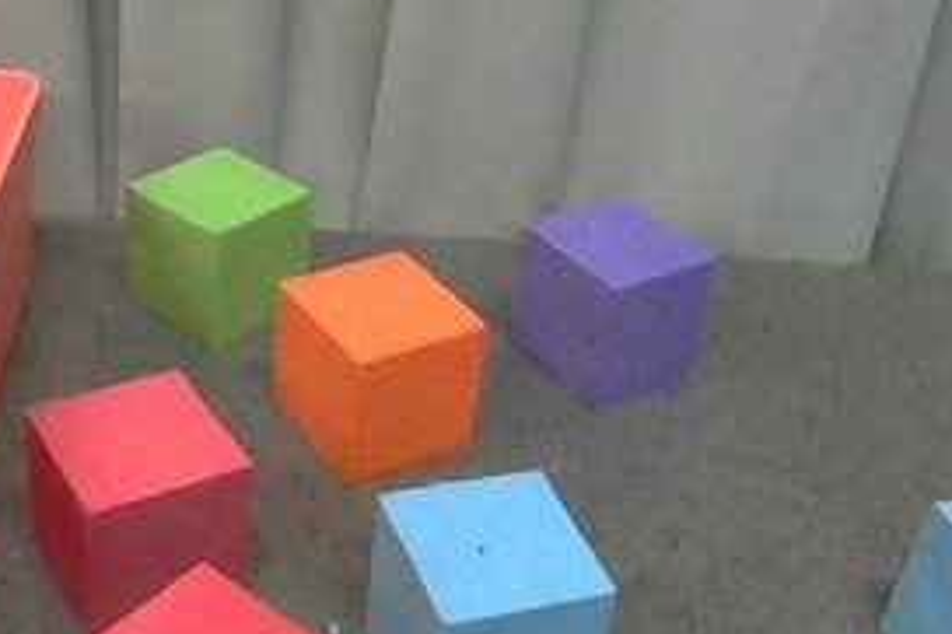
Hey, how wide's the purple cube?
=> 8.1 centimeters.
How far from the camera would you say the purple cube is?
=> 57.5 centimeters.
